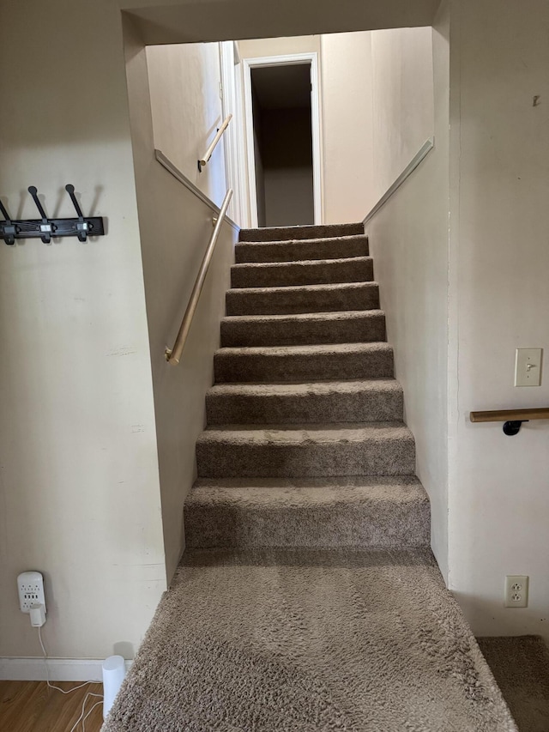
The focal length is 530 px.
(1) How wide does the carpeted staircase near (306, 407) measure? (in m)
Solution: 0.91
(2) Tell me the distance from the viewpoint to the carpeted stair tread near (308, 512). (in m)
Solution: 2.02
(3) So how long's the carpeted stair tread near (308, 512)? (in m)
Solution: 0.93
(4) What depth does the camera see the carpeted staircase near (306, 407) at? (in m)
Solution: 2.51
